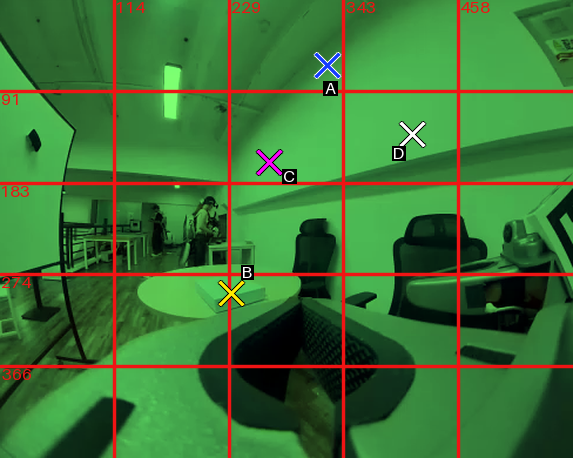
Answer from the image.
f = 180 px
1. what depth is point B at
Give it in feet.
2.4
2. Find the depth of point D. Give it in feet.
2.8
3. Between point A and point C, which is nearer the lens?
point A
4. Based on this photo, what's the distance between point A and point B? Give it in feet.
7.2
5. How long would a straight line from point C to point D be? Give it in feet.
6.3
